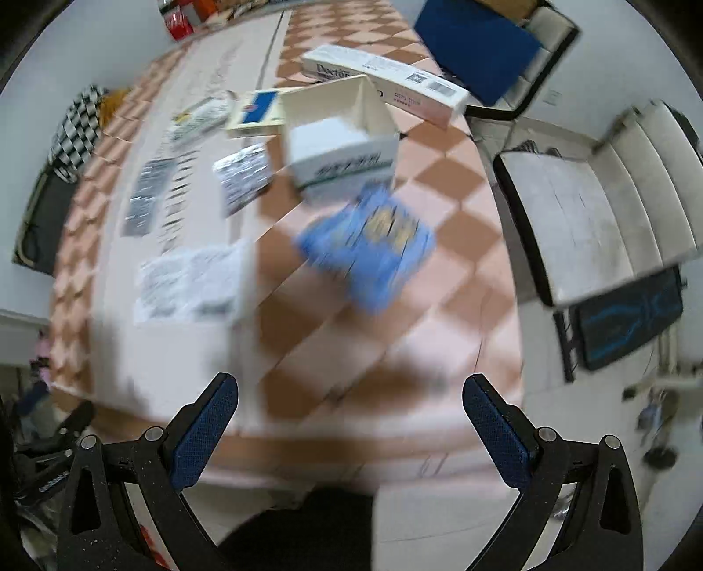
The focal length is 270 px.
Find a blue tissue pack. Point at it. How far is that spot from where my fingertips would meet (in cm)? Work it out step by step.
Where the fingertips would meet: pixel (351, 371), depth: about 12.9 cm
Blue tissue pack: pixel (374, 244), depth: about 20.9 cm
Ahead = object depth - fingertip depth = 20.9 - 12.9 = 8.0 cm
Right of the fingertips: about 1.8 cm
Down from the fingertips: about -7.7 cm
Straight-line distance = sqrt(ahead^2 + right^2 + down^2) = sqrt(8.0^2 + 1.8^2 + (-7.7)^2) = 11.2 cm
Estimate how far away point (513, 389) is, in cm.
18.3
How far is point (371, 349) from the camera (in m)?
0.201
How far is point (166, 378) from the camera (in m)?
0.213
